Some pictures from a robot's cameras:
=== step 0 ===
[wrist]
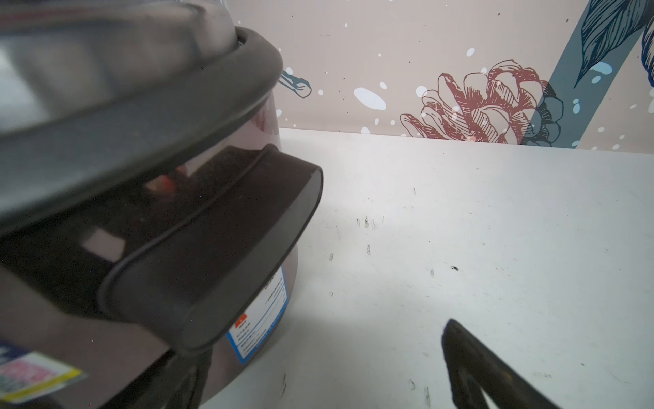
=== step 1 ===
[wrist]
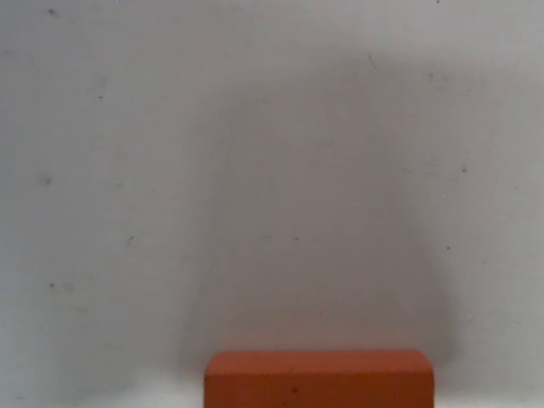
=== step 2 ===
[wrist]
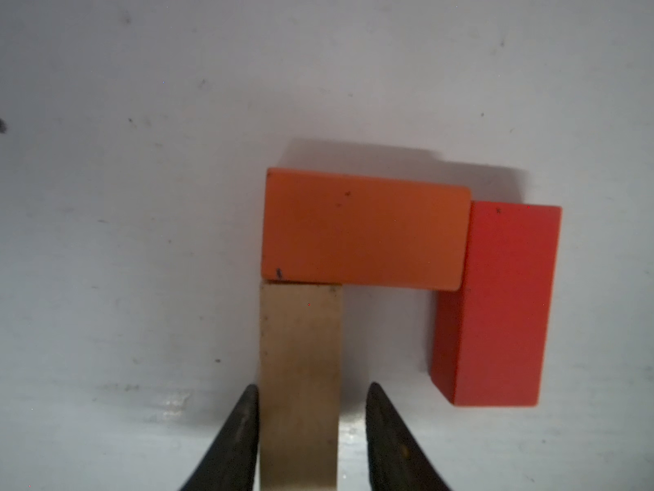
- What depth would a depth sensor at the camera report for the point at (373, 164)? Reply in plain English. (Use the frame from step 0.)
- The camera is separated from the point at (373, 164) by 0.357 m.
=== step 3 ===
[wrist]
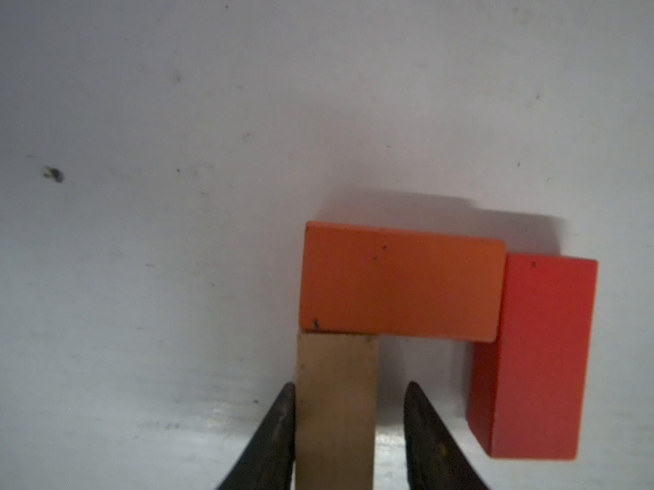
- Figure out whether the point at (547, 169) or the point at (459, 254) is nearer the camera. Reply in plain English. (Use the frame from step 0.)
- In the comparison between the point at (459, 254) and the point at (547, 169), the closer to the camera is the point at (459, 254).
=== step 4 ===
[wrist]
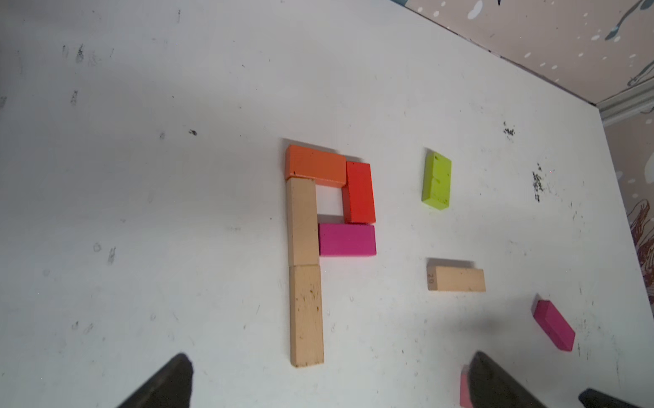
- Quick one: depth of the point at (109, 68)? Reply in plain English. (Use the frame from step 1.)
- Along the camera's viewing axis, the point at (109, 68) is 0.120 m out.
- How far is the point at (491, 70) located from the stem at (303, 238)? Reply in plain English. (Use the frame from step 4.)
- The vector from the point at (491, 70) to the stem at (303, 238) has a length of 0.448 m.
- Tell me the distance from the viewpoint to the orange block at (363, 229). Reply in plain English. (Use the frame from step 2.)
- The orange block at (363, 229) appears at a camera distance of 0.079 m.
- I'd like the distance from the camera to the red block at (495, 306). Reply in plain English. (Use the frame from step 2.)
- The picture puts the red block at (495, 306) at a depth of 0.087 m.
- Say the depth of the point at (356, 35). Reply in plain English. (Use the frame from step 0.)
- Along the camera's viewing axis, the point at (356, 35) is 0.379 m out.
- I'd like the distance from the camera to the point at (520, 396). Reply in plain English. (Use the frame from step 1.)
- The point at (520, 396) lies at roughly 0.106 m from the camera.
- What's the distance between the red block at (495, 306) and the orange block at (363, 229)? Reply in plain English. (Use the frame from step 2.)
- The actual distance between the red block at (495, 306) and the orange block at (363, 229) is close to 0.046 m.
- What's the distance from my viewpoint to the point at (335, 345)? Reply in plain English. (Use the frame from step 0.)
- Measured from the camera, the point at (335, 345) is 0.179 m away.
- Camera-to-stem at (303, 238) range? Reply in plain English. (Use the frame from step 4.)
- Relative to the camera, the stem at (303, 238) sits at a depth of 0.252 m.
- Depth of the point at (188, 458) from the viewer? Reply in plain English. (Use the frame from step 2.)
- The point at (188, 458) appears at a camera distance of 0.096 m.
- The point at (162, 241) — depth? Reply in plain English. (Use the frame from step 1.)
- The point at (162, 241) sits 0.117 m from the camera.
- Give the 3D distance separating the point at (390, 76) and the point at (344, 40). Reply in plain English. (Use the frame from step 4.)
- distance from the point at (390, 76) to the point at (344, 40) is roughly 0.072 m
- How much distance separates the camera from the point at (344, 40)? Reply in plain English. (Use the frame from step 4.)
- Relative to the camera, the point at (344, 40) sits at a depth of 0.352 m.
